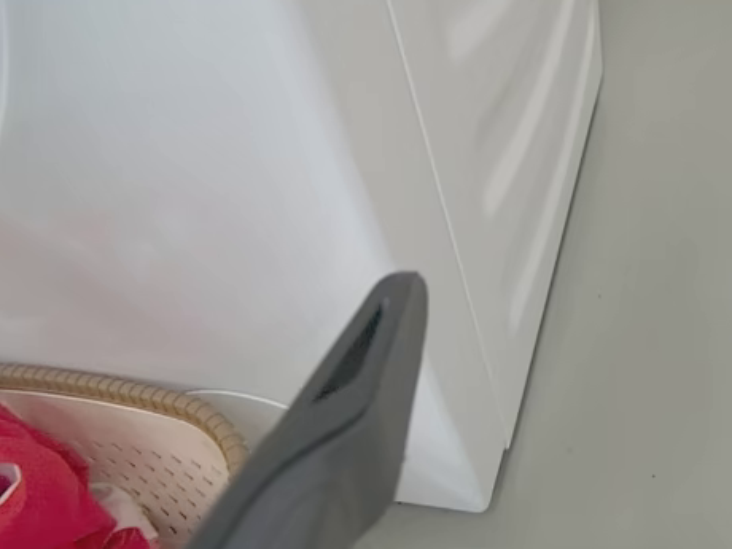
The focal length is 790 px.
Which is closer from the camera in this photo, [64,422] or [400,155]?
[400,155]

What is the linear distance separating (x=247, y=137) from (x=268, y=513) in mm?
204

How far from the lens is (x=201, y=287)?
1.139ft

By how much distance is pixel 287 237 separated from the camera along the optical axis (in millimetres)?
303

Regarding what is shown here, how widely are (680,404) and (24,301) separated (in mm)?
371

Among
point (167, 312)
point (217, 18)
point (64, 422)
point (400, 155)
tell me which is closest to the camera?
point (217, 18)

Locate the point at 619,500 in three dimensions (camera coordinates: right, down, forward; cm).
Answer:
(15.0, 13.7, 45.3)

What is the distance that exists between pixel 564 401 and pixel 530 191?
145 mm

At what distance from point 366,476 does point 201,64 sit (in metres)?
0.188

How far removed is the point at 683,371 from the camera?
498mm

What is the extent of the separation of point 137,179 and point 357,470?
0.240 m

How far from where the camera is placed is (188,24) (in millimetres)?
238

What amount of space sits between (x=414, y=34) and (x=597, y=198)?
1.255 feet

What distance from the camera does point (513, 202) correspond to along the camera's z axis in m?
0.442

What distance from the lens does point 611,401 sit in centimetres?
50.0

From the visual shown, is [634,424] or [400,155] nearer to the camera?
[400,155]

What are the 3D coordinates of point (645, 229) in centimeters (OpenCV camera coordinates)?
(21.9, -3.4, 59.4)

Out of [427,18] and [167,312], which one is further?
[167,312]

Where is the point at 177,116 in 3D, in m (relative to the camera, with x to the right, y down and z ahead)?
(-0.060, -0.051, 0.271)

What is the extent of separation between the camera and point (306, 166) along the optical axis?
26.8 cm

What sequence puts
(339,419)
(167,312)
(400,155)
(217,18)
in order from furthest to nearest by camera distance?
(167,312) → (400,155) → (217,18) → (339,419)

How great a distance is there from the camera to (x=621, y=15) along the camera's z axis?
32.22 inches

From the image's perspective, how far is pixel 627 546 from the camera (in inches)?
17.07
